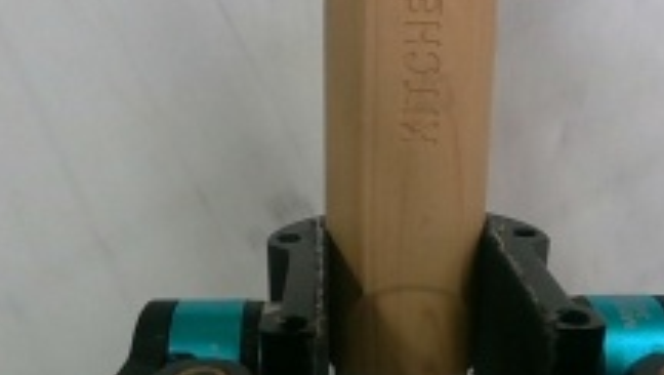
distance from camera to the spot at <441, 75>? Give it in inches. 3.6
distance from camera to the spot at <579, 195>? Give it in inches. 5.3
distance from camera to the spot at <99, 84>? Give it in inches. 6.0
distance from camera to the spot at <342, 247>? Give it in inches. 3.8
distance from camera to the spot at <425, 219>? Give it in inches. 3.6
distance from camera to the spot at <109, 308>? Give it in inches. 5.5
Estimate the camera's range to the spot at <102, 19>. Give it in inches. 6.1
